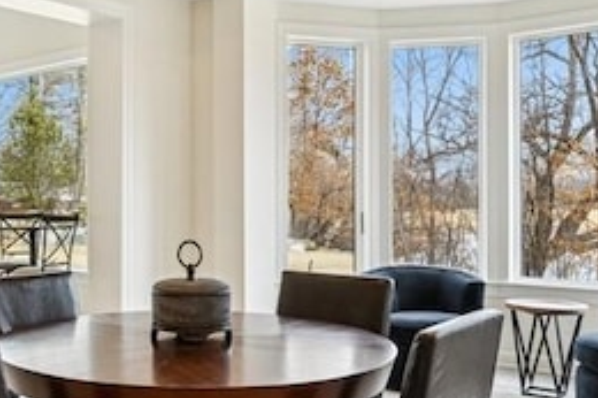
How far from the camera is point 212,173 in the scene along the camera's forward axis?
538 cm

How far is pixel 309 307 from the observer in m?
3.31

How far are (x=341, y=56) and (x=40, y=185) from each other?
268 cm

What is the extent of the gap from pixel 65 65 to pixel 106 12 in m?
1.68

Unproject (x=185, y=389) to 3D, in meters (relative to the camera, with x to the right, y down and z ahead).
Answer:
(-0.27, 0.46, 1.84)

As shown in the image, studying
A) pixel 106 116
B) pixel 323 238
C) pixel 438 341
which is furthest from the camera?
pixel 323 238

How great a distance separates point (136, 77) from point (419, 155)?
7.55 feet

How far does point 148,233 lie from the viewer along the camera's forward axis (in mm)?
5214

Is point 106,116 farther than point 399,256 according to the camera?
No

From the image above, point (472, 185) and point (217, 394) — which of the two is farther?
point (472, 185)

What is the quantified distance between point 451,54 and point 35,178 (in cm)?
345

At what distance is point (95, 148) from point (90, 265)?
2.65ft

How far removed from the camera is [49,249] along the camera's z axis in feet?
20.9

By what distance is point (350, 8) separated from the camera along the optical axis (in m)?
5.96

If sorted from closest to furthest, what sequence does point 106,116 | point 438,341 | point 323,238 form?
point 438,341, point 106,116, point 323,238

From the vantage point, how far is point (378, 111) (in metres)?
6.15

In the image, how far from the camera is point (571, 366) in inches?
222

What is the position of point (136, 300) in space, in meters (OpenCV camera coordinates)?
(-1.09, 0.68, 5.11)

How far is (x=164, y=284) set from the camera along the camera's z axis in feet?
7.92

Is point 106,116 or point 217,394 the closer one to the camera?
point 217,394

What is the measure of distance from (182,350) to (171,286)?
0.71 ft

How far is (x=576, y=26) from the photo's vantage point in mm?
5854

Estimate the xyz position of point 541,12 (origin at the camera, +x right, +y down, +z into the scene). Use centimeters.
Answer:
(165, -131, 593)
